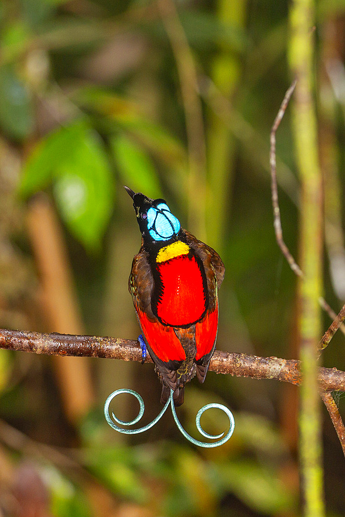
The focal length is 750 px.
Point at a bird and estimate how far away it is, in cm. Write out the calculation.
Pixel: (174, 297)
Edges: (160, 199), (181, 404)
Size in the image = √((181 - 160)² + (404 - 199)²) = 206 px
Actual size ≈ 15.0 cm
Depth = focal length × actual size / size in the image = 750 × 15.0 / 206 = 54.6 cm
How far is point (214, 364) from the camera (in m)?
0.561
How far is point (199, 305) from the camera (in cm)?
52.6
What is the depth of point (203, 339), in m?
0.543
